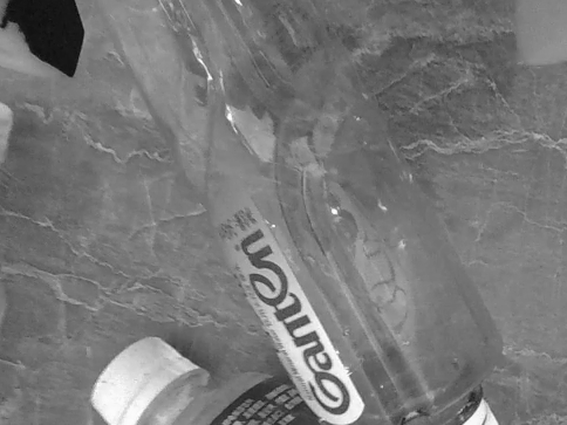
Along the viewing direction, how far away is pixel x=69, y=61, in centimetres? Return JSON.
{"estimate_cm": 9.0}
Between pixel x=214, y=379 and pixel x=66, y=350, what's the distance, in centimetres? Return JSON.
{"estimate_cm": 6.1}
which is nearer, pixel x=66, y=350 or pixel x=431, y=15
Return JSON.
{"estimate": "pixel x=431, y=15"}
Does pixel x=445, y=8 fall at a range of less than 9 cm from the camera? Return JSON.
{"estimate": false}
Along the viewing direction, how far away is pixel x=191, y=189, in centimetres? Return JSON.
{"estimate_cm": 16.6}
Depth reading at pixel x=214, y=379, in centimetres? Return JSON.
{"estimate_cm": 16.7}
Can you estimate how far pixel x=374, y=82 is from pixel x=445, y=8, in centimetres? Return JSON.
{"estimate_cm": 3.2}
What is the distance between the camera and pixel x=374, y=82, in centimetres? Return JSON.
{"estimate_cm": 15.1}
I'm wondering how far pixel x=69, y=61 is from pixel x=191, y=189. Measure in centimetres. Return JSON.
{"estimate_cm": 7.9}
